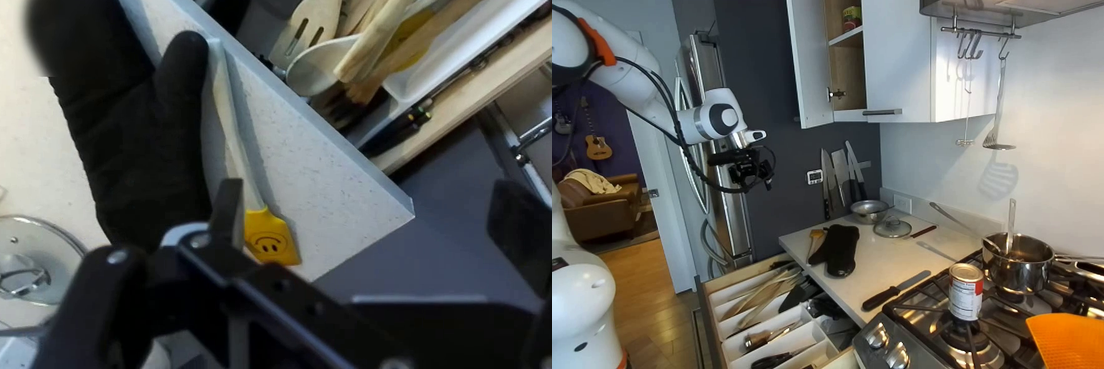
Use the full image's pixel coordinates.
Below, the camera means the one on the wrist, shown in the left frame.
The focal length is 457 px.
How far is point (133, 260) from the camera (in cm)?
10.6
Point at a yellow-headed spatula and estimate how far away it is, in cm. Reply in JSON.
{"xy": [238, 147], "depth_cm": 49.8}
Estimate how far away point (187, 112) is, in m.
0.463
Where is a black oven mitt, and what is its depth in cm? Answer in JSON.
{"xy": [138, 138], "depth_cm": 48.5}
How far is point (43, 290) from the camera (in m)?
0.684
